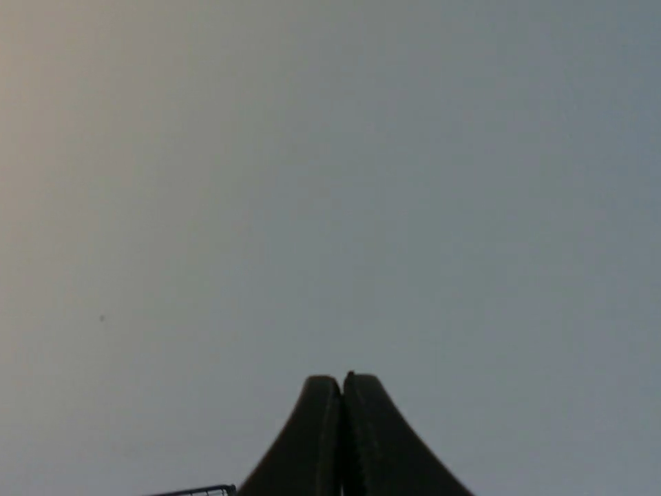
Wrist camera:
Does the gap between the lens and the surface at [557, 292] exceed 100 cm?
No

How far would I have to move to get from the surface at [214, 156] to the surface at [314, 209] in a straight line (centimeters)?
10.9 cm

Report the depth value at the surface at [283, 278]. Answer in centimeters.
57.7 cm

